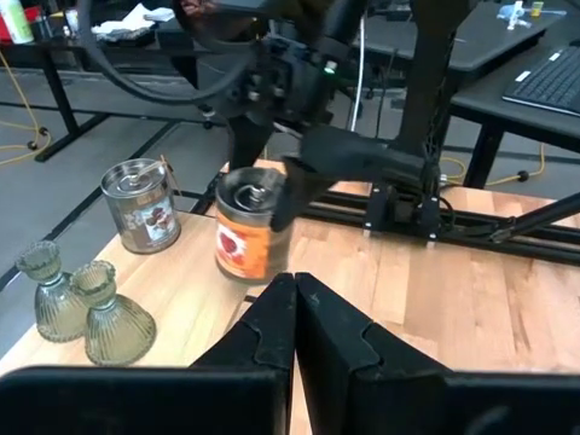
[request] Of the two, point column 291, row 33 and point column 464, row 36, which one is farther back? Return JSON.
[reply] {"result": "point column 464, row 36"}
[request] Compute the norm of the vector from point column 464, row 36 to point column 458, row 86. (in centimeters) Return JSON.
[reply] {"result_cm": 24.1}
[request] farther from camera: point column 346, row 36 or point column 458, row 86? Return JSON.
[reply] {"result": "point column 458, row 86"}
[request] Depth of point column 94, row 249 from the viewer in centimeters? Return JSON.
[reply] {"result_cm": 188.3}
[request] How far is point column 346, row 36 away from point column 184, row 264 in centimeters? Return JSON.
[reply] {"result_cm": 30.0}
